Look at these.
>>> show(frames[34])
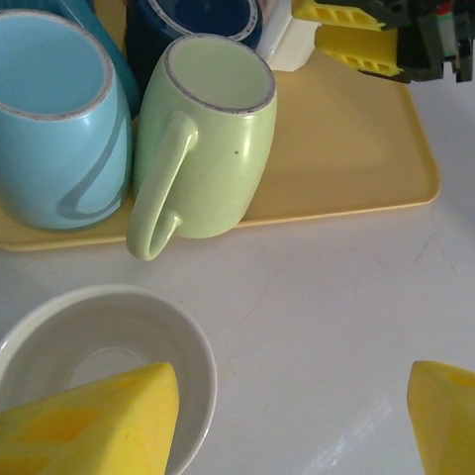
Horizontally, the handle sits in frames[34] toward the left.
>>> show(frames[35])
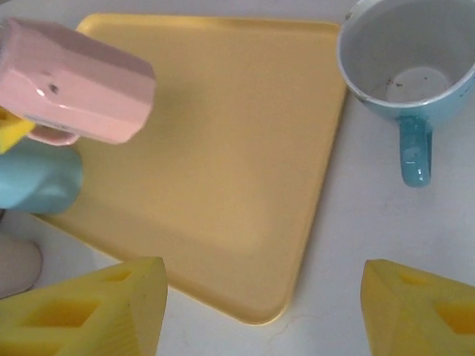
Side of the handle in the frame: right.
